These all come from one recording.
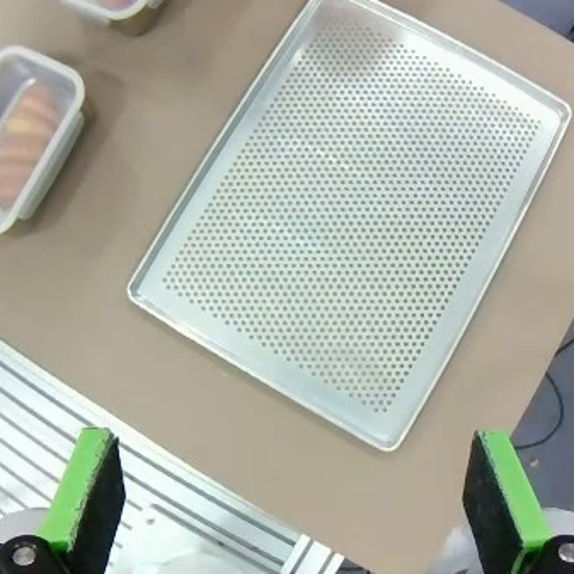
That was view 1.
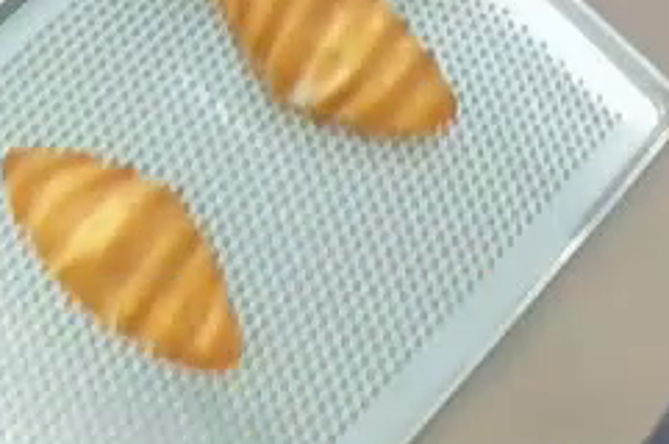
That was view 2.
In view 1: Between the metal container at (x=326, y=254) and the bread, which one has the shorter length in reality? bread
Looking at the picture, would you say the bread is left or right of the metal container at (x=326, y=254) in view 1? left
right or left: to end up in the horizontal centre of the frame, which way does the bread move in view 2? right
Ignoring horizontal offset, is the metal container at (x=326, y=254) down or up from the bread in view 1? down
